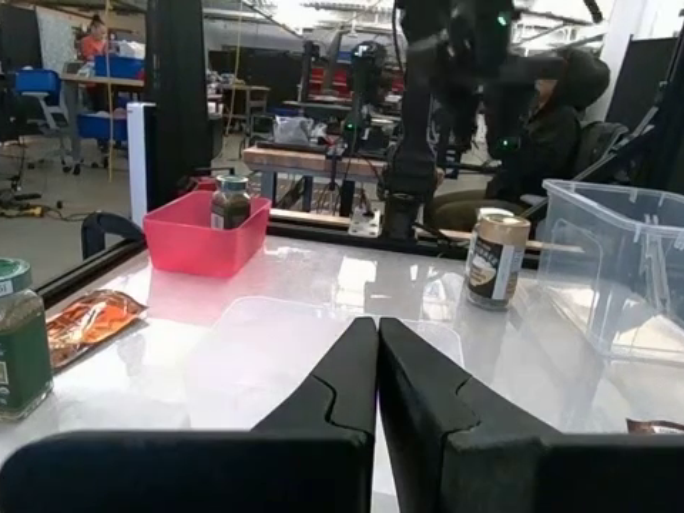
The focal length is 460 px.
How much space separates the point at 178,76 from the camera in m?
3.021

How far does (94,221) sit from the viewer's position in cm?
65.4

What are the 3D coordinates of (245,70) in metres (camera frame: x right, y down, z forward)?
(-0.882, -1.706, 4.228)

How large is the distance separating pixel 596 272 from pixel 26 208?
4001 millimetres

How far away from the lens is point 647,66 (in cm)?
343.4

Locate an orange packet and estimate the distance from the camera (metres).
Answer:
(93, 319), 0.439 metres

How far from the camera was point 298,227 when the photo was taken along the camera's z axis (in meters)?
0.800

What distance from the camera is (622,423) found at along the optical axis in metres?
0.387

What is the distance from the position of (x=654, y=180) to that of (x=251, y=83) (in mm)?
4082

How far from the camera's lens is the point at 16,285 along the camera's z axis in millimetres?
304

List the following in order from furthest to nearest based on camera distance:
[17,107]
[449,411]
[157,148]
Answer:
[17,107]
[157,148]
[449,411]

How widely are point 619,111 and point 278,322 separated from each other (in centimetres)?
403.5

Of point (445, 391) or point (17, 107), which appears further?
point (17, 107)

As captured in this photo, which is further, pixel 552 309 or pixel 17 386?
pixel 552 309

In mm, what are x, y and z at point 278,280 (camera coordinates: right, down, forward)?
(-84, 31, 611)

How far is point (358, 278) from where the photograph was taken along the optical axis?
0.642 metres

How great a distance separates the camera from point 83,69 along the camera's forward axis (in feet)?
13.784

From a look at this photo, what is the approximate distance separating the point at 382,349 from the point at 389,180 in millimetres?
654
